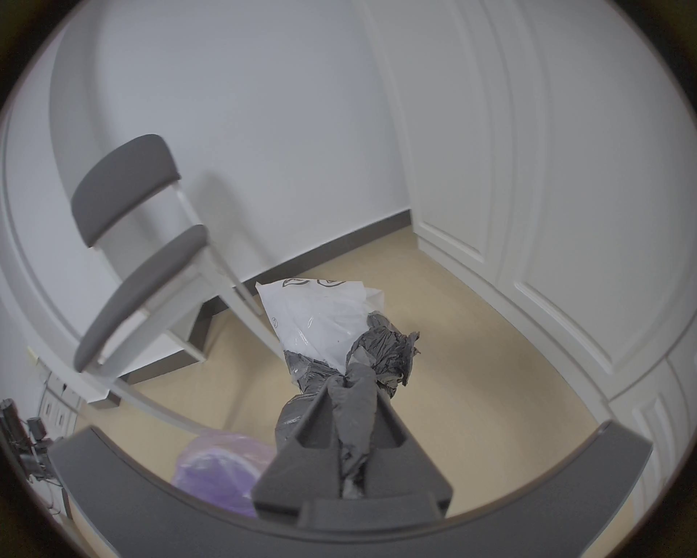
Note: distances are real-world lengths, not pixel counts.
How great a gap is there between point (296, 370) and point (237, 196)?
2.498 ft

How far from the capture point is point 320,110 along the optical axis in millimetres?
550

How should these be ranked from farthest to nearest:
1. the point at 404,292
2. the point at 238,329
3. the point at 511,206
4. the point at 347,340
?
the point at 238,329 → the point at 404,292 → the point at 511,206 → the point at 347,340

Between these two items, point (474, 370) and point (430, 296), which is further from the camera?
point (430, 296)

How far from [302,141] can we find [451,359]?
0.85 m

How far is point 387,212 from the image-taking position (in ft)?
2.86

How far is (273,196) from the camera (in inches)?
26.75

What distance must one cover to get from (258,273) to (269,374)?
48.0cm

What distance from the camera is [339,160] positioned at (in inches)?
26.70

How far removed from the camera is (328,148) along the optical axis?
25.23 inches

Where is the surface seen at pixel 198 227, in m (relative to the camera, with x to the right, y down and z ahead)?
(-0.360, -0.125, 0.368)

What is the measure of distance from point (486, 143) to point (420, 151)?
0.735 feet

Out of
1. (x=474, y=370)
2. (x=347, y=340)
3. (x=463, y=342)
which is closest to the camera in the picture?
(x=347, y=340)

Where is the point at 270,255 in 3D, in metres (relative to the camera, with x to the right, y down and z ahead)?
(-0.350, -0.110, 0.806)

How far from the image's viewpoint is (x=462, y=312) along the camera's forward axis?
49.8 centimetres

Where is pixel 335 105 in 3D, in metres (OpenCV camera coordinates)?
(-0.046, -0.656, 0.551)

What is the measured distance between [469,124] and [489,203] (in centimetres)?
17.2

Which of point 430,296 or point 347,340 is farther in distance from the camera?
point 430,296

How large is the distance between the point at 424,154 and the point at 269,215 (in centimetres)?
60.5

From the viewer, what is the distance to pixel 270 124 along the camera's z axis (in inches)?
20.72

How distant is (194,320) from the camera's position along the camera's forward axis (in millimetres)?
701

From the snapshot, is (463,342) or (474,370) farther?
(463,342)

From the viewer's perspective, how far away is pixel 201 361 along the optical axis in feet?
2.04
